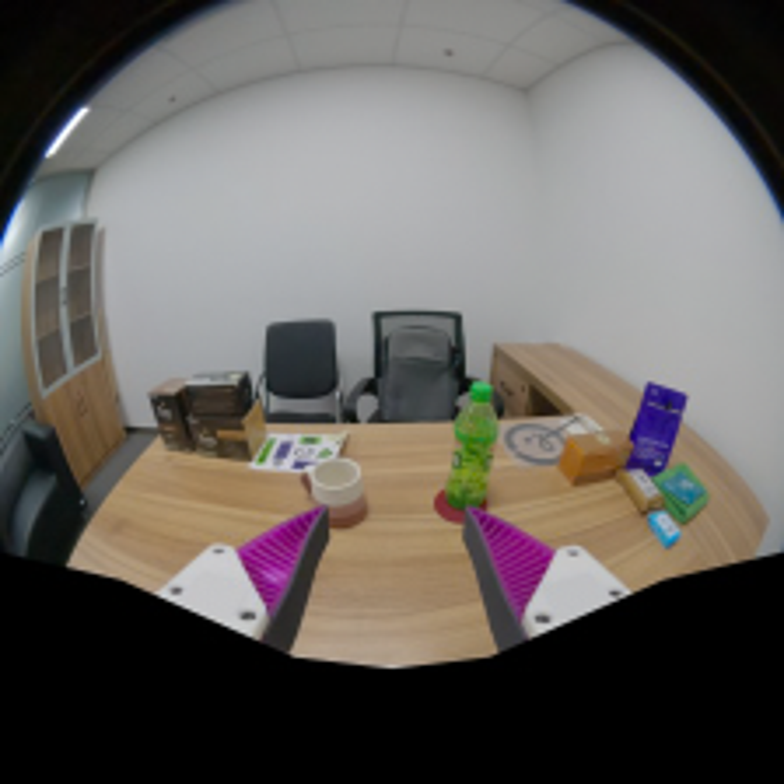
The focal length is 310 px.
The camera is 0.357 m above the table.
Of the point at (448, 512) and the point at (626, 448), the point at (626, 448) is higher.
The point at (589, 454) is 0.072 m above the table.
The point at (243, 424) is 0.090 m above the table.
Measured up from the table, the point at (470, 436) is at 0.143 m.
